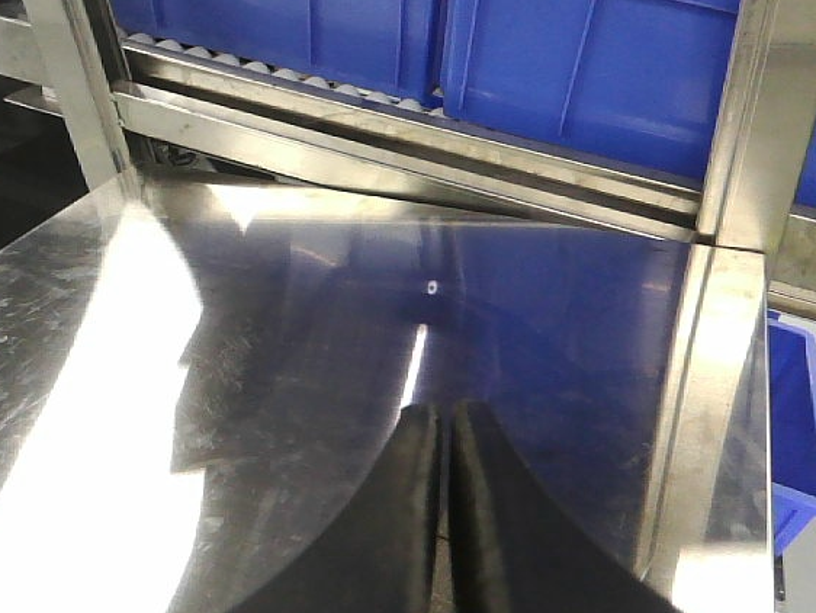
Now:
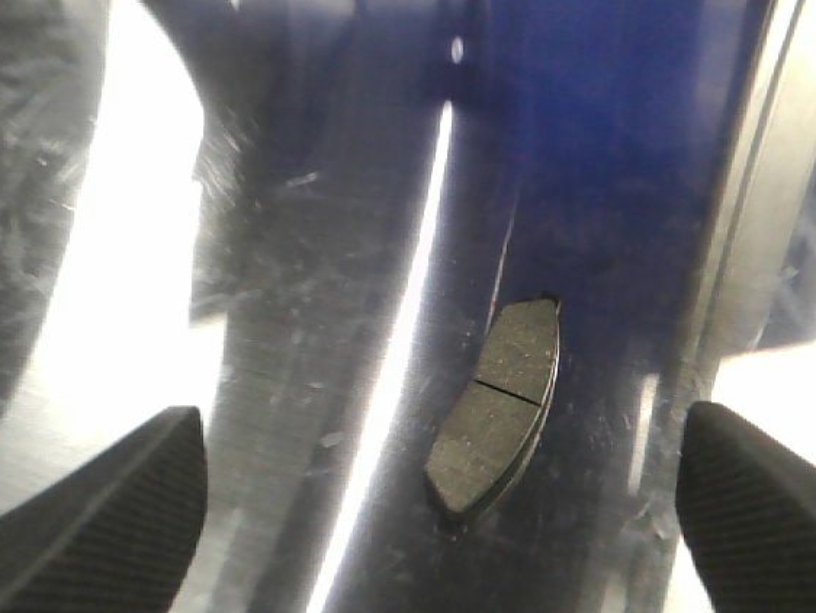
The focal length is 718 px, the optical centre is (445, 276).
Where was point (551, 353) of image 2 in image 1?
hidden
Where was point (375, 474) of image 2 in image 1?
out of view
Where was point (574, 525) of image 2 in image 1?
out of view
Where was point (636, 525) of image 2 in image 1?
out of view
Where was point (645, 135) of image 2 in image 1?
[582, 361]
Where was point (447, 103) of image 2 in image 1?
[423, 325]
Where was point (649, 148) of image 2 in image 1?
[586, 370]
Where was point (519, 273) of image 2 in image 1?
hidden
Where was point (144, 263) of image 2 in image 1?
[155, 429]
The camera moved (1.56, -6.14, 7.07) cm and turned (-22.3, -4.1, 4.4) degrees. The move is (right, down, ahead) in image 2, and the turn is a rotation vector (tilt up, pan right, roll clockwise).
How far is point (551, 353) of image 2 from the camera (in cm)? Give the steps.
Match in image 1: hidden, so can't triangulate
Depth by eye ≈ 31.6 cm
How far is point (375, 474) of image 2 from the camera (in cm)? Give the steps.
Match in image 1: out of view, so can't triangulate
Depth by eye ≈ 30.1 cm
